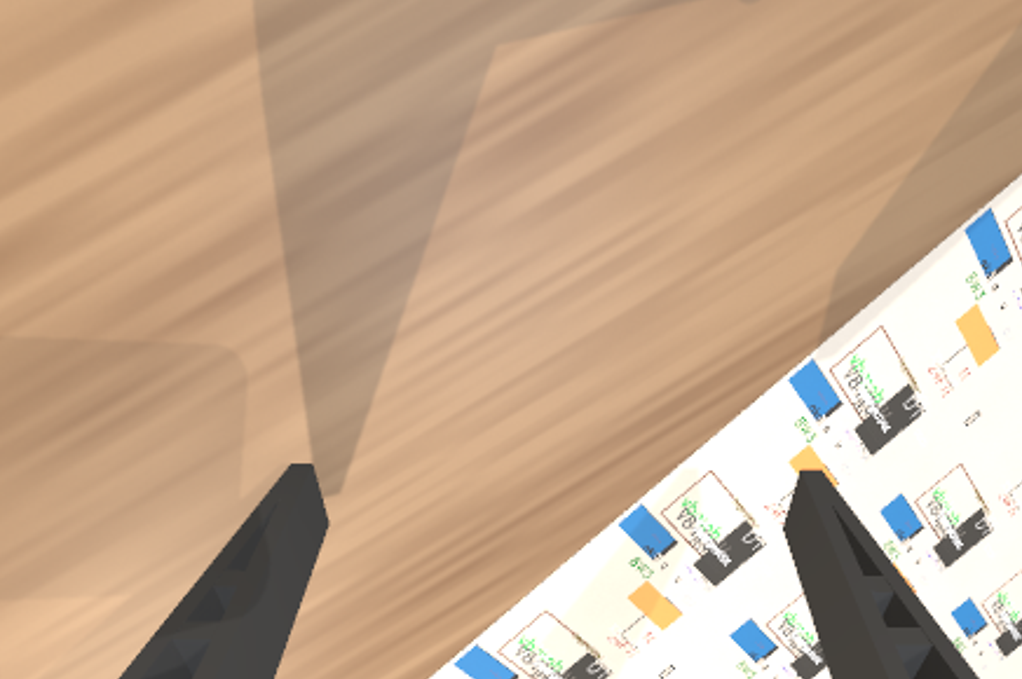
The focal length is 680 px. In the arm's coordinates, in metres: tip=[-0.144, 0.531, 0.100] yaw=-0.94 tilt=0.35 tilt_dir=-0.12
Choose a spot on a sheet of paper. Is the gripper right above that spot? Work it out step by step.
Sheet of paper: at (695, 645)
Going straight down, the gripper lands at: (538, 456)
Offset right in the image ~ 0.043 m
Offset up in the image ~ -0.062 m
Image right, in the arm's axes = (cos(yaw), sin(yaw)) = (cos(-0.94), sin(-0.94)) = (0.590, -0.808)
Image up, in the arm's axes = (-sin(yaw), cos(yaw)) = (0.808, 0.590)
Move = offset right * image right + offset up * image up = 0.043 * (0.590, -0.808) + (-0.062) * (0.808, 0.590) = (-0.025, -0.071) m
Target = tip + move = (-0.144, 0.531) + (-0.025, -0.071) = (-0.169, 0.460) m
Distance to move = sqrt((-0.025)**2 + (-0.071)**2) = 0.075 m
Lined up (within 0.02 m)? 0.075 >= 0.02, so no
